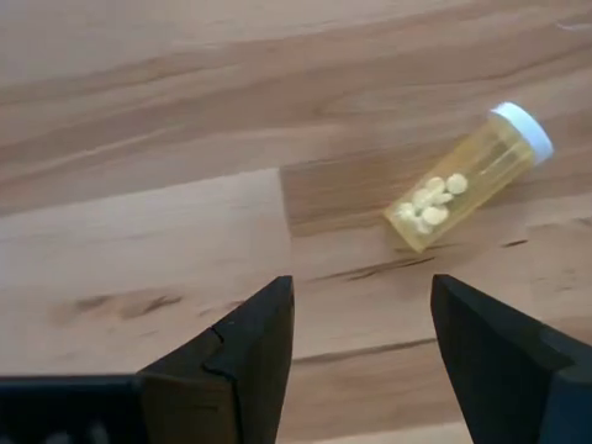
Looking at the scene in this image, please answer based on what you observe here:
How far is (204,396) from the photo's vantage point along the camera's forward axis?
0.049m

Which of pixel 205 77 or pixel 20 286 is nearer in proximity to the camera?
pixel 205 77

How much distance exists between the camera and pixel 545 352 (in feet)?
0.200

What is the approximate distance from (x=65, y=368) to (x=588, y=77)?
27.0 centimetres

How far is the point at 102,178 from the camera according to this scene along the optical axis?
18.5 centimetres

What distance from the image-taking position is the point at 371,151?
0.169 m

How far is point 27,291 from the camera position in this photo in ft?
0.649

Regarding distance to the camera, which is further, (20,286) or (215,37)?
(20,286)

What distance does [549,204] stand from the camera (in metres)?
0.163

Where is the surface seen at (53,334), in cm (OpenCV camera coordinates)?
(-11.5, 5.4, 20.0)

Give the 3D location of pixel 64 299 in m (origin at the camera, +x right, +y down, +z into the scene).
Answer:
(-0.108, 0.036, 0.196)

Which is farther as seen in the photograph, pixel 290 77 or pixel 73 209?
pixel 73 209

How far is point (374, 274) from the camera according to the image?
0.581 feet

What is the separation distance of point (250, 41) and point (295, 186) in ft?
0.207

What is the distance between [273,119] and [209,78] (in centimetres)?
3.2

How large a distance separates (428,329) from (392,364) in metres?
0.023

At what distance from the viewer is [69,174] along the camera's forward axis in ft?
0.611

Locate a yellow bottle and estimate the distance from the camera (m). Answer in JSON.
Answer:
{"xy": [469, 175], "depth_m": 0.162}
